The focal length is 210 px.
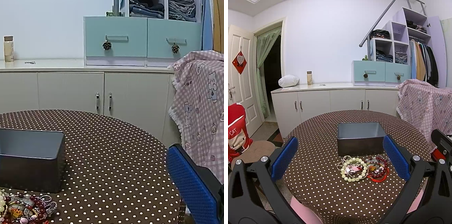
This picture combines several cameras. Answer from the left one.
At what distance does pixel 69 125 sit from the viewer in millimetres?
548

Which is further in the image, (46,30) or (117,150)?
(46,30)

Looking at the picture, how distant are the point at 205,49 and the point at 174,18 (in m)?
0.278

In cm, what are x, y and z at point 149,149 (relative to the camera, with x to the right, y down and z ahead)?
(8.2, 8.3, 43.8)

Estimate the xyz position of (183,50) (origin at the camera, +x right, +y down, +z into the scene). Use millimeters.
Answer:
(450, -360, 1177)

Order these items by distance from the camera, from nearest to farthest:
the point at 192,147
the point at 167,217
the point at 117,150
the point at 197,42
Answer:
the point at 167,217, the point at 117,150, the point at 192,147, the point at 197,42

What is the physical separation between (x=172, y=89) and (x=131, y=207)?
97.1 centimetres

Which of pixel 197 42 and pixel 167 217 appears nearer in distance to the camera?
pixel 167 217

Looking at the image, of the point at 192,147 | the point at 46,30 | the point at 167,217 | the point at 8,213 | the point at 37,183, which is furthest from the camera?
the point at 46,30

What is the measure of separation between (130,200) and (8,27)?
5.289ft

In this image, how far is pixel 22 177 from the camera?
0.288 meters

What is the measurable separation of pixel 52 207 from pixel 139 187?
145mm

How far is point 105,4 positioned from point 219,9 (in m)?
0.839

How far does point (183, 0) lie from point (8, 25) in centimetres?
133.4

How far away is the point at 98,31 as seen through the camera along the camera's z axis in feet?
3.662

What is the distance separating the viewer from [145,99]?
1.172 metres

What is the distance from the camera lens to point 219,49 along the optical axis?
1.103m

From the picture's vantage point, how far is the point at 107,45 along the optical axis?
1.129 m

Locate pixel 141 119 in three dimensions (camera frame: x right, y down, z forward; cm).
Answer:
(17.3, 4.5, 121.1)

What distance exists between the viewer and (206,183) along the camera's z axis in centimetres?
8.1

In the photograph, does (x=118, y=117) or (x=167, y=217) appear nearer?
(x=167, y=217)

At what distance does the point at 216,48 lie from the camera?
1.101m

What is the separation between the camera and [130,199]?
30.3 centimetres
